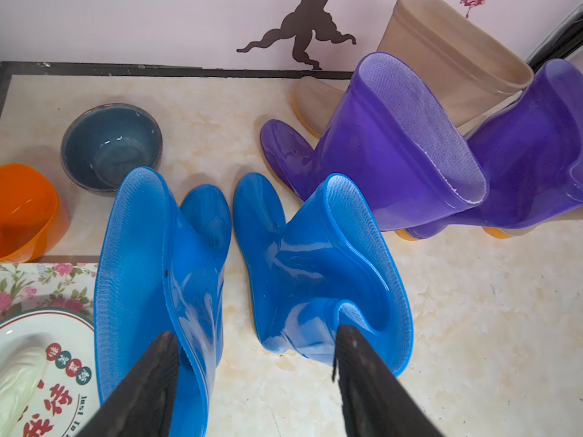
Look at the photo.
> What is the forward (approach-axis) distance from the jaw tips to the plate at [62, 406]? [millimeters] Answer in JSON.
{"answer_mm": 141}
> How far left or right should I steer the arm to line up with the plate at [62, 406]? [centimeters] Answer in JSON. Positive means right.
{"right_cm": -22.9}
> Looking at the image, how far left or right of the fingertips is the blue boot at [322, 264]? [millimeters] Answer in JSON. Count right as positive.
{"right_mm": 60}
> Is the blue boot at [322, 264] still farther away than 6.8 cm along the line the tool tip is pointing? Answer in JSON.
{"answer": true}
